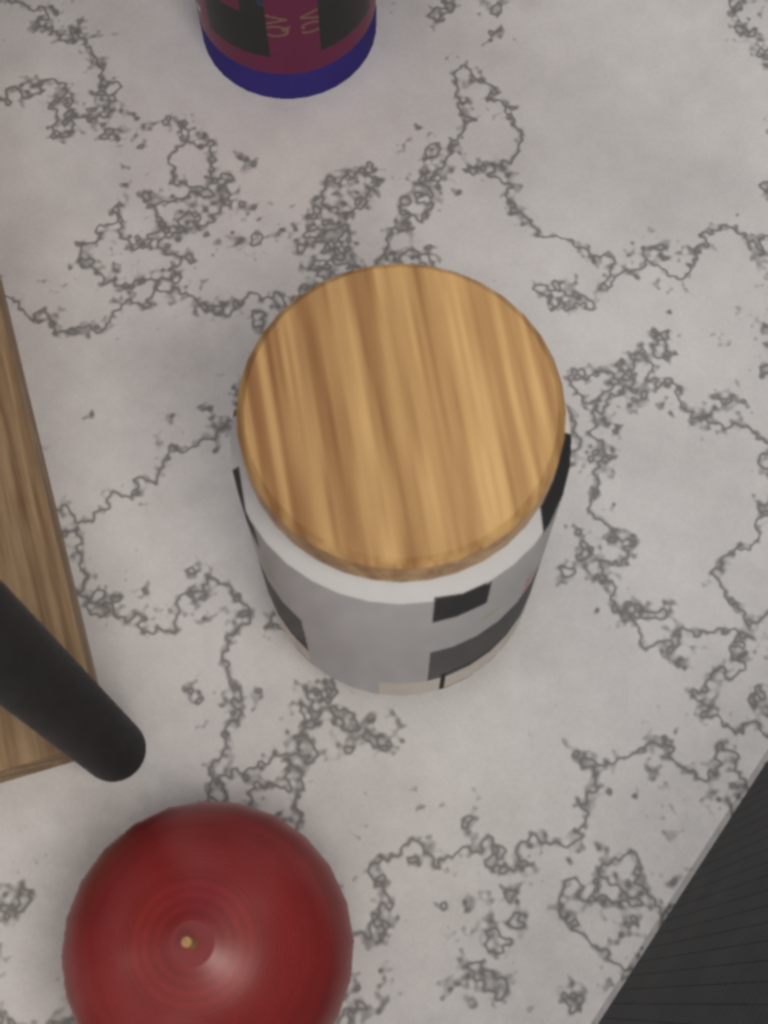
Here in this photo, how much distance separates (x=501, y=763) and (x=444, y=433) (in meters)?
0.147

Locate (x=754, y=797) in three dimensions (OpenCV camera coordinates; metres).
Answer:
(0.211, 0.162, 0.833)

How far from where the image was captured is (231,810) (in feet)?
1.288

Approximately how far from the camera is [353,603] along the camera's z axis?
13.85 inches

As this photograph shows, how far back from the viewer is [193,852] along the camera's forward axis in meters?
0.375

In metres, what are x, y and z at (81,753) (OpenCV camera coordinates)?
(-0.082, 0.065, 0.396)

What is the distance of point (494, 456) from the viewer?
13.23 inches

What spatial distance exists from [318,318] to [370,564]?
0.202 ft

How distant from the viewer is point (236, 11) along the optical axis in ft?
1.582

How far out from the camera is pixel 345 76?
0.524 m

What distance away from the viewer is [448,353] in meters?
0.344

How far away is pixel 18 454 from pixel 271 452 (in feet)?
0.509

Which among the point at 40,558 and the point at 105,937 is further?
the point at 40,558

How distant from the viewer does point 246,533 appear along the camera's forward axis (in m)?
0.472

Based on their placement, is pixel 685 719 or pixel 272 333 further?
pixel 685 719

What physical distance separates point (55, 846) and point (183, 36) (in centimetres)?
29.0

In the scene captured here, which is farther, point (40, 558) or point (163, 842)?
point (40, 558)
